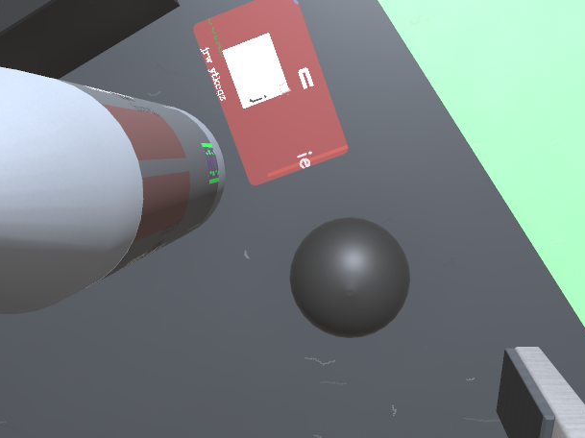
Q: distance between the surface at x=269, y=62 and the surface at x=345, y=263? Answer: 0.11 m
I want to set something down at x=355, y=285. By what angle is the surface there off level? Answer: 9 degrees
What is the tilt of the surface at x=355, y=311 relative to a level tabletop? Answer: 21 degrees
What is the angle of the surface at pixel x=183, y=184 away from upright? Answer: 0 degrees
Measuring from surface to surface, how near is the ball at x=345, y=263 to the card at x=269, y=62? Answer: 0.03 m
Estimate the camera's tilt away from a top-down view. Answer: 9 degrees
